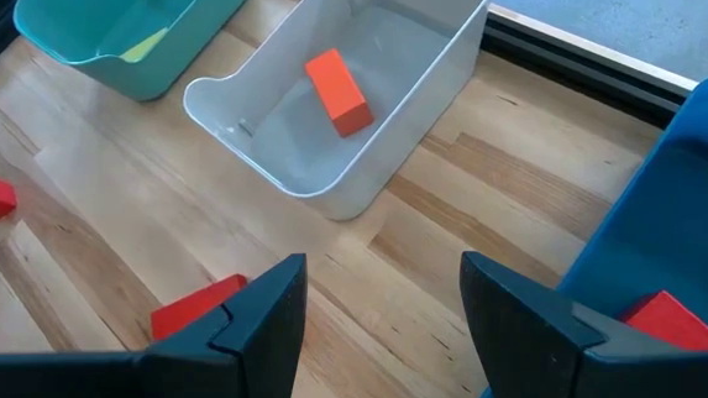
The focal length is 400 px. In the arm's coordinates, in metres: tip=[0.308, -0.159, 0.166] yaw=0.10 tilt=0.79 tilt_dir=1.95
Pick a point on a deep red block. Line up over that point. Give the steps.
Deep red block: at (659, 317)
Going straight down, the gripper lands at: (437, 325)
Error right in the image ≈ 0.118 m
Error up in the image ≈ -0.002 m
Image right, in the arm's axes = (cos(yaw), sin(yaw)) = (cos(0.10), sin(0.10)) = (0.995, 0.100)
Image up, in the arm's axes = (-sin(yaw), cos(yaw)) = (-0.100, 0.995)
Move = error right * image right + error up * image up = 0.118 * (0.995, 0.100) + (-0.002) * (-0.100, 0.995) = (0.118, 0.010) m
Goal = tip + move = (0.308, -0.159) + (0.118, 0.010) = (0.426, -0.149) m
Length of the move = sqrt(0.118^2 + 0.010^2) = 0.118 m
Lined up before moving (within 0.02 m)? 0.118 >= 0.02, so no
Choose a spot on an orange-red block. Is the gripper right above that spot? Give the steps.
Orange-red block: at (337, 89)
Going straight down, the gripper lands at: (437, 325)
Error right in the image ≈ -0.058 m
Error up in the image ≈ 0.172 m
Image right, in the arm's axes = (cos(yaw), sin(yaw)) = (cos(0.10), sin(0.10)) = (0.995, 0.100)
Image up, in the arm's axes = (-sin(yaw), cos(yaw)) = (-0.100, 0.995)
Move = error right * image right + error up * image up = -0.058 * (0.995, 0.100) + 0.172 * (-0.100, 0.995) = (-0.075, 0.165) m
Goal = tip + move = (0.308, -0.159) + (-0.075, 0.165) = (0.233, 0.006) m
Length of the move = sqrt((-0.075)^2 + 0.165^2) = 0.181 m
Lined up (within 0.02 m)? 0.181 >= 0.02, so no
